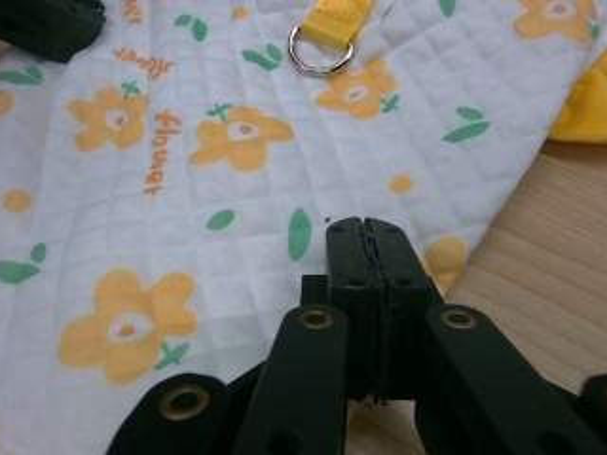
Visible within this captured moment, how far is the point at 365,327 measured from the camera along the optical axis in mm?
72

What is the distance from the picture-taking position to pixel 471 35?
0.132 m

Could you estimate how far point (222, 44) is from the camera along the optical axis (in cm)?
15.1

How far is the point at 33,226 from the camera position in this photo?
0.123 m

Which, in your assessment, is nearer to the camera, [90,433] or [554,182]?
[90,433]

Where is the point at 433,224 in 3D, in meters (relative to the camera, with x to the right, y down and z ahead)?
(0.034, -0.001, 0.105)

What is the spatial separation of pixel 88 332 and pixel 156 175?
0.153 feet

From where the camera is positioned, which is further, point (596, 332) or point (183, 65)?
point (183, 65)

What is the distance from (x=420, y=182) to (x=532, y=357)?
0.053 meters

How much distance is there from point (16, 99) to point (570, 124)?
18.1cm

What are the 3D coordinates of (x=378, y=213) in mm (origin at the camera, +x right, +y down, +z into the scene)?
(19, -4, 101)

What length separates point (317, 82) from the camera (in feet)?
0.471

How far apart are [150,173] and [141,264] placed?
29mm

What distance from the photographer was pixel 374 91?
0.138 metres

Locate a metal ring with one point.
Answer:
(321, 52)

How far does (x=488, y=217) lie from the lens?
109 millimetres

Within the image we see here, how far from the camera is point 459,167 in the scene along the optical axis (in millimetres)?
115

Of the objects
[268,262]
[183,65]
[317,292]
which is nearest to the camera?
[317,292]
